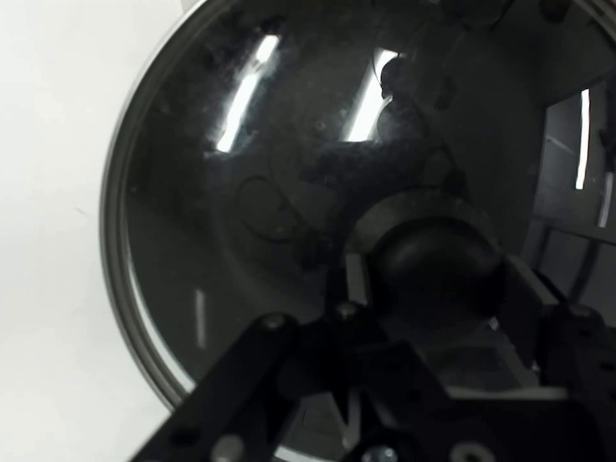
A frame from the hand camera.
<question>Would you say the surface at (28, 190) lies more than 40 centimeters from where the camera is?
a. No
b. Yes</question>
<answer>a.</answer>
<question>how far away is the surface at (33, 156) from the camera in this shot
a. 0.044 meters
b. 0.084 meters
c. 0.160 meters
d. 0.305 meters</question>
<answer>d.</answer>
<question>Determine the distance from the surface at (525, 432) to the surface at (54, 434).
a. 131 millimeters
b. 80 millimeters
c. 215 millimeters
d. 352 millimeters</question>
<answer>d.</answer>
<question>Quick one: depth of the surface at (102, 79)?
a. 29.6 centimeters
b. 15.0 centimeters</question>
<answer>a.</answer>
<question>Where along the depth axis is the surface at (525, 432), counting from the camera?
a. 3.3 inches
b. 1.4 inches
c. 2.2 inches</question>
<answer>a.</answer>
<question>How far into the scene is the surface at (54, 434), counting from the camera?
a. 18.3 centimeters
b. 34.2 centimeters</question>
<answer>b.</answer>
